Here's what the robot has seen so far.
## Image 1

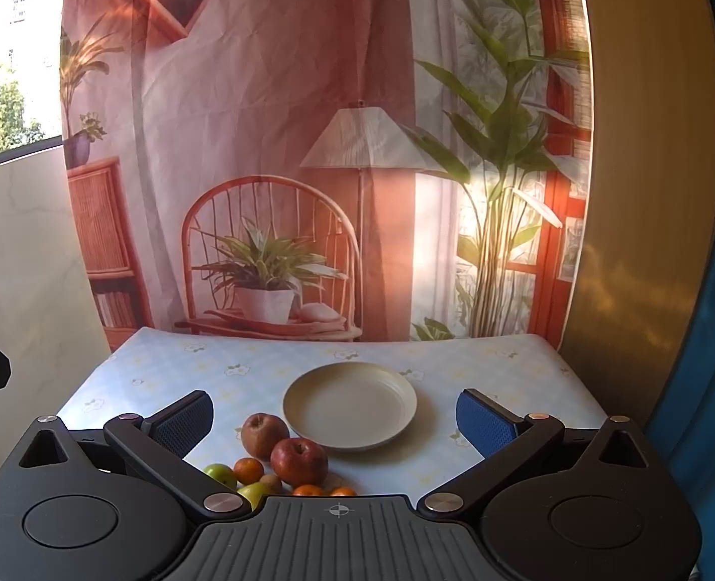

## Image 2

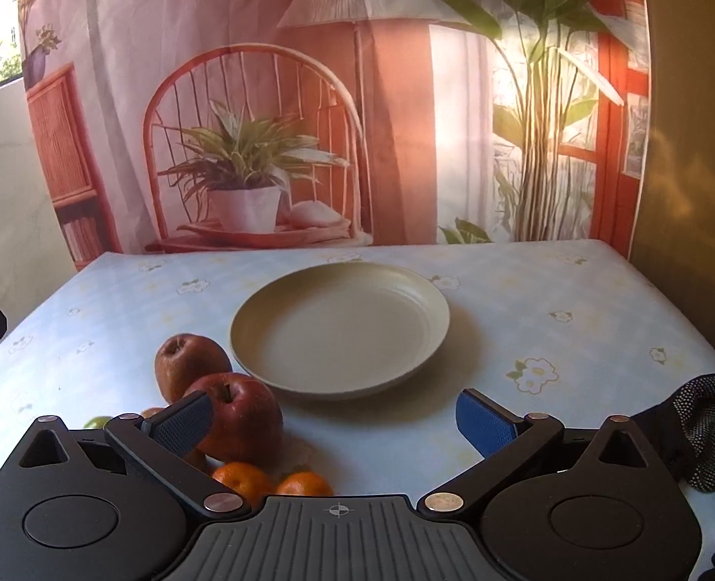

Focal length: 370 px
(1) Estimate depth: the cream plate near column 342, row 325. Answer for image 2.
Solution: Maybe 35.4 centimeters.
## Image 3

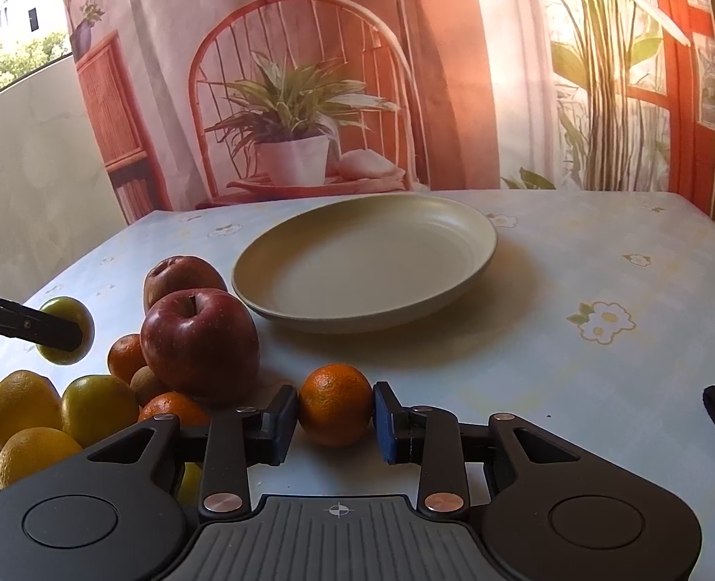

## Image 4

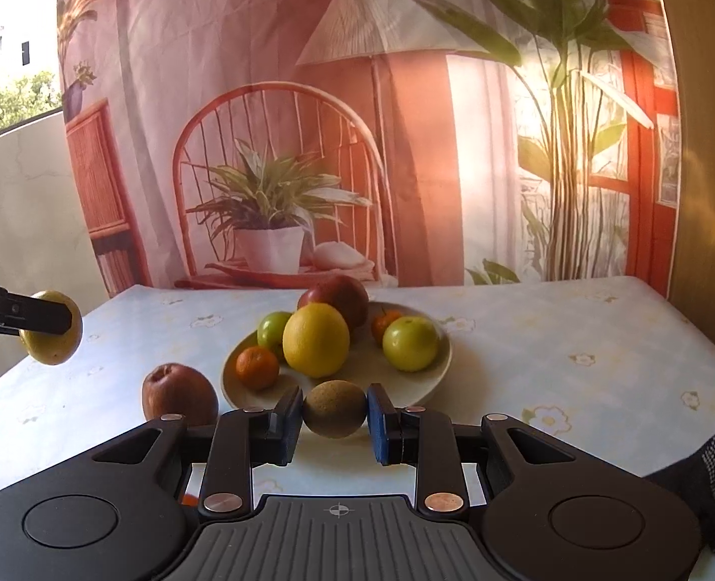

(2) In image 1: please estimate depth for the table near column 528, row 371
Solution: I'd estimate 61.7 centimeters.
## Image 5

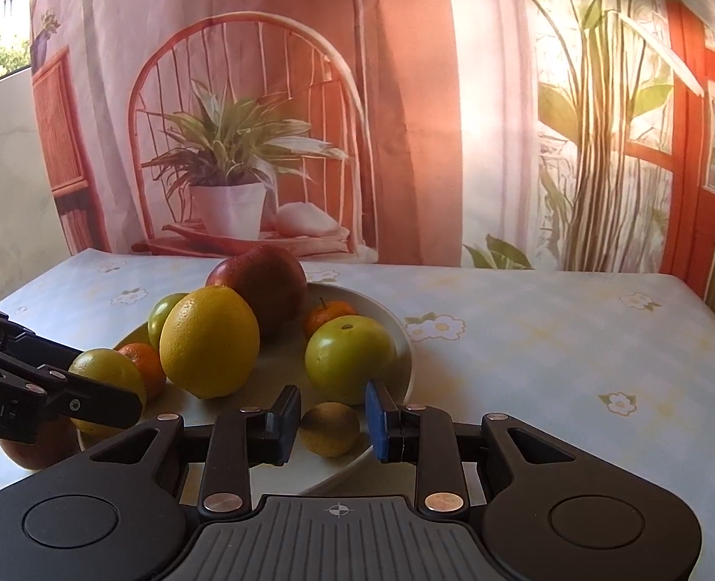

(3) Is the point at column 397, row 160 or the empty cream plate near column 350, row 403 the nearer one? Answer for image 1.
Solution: Going with the empty cream plate near column 350, row 403.
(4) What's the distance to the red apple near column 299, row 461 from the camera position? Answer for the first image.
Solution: The depth is 38.7 centimeters.
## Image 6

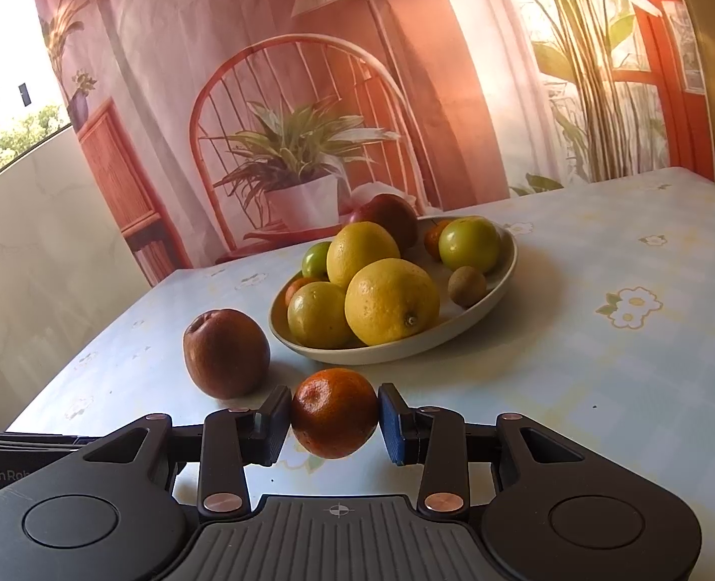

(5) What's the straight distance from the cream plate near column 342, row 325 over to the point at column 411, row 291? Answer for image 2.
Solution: My estimate is 7.7 centimeters.
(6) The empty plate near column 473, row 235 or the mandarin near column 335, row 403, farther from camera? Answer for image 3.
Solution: The empty plate, I'd say.
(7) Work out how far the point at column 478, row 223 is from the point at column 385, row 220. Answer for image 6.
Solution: I'd say 8.4 centimeters.
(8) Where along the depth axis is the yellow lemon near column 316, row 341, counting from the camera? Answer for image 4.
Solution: Close to 29.1 centimeters.
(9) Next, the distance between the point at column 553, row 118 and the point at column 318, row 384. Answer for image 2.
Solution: Looks like 52.1 centimeters.
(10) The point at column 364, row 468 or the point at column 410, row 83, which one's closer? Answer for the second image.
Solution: The point at column 364, row 468, it seems.
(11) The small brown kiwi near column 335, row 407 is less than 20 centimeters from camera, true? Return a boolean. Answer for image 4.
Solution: true
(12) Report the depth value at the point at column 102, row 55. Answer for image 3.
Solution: 54.2 centimeters from the camera.
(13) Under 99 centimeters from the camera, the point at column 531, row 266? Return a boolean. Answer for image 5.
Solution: true
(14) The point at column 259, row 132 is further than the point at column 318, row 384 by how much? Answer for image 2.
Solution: It's 26.2 centimeters farther away.
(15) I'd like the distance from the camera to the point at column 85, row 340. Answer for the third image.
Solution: 18.1 centimeters, roughly.
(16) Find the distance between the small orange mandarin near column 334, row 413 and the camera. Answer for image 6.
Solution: Maybe 11.7 centimeters.
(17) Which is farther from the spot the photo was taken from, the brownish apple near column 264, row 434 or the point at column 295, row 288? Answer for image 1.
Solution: That's the point at column 295, row 288.
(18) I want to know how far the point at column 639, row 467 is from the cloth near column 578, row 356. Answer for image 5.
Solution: Best guess: 9.4 centimeters.
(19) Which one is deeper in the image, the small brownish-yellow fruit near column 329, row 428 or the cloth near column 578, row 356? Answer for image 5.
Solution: Looks like the cloth.
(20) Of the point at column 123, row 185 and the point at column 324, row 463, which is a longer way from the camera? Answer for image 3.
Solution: The point at column 123, row 185 is further.
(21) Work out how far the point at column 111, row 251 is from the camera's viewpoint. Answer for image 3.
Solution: Looks like 47.8 centimeters.
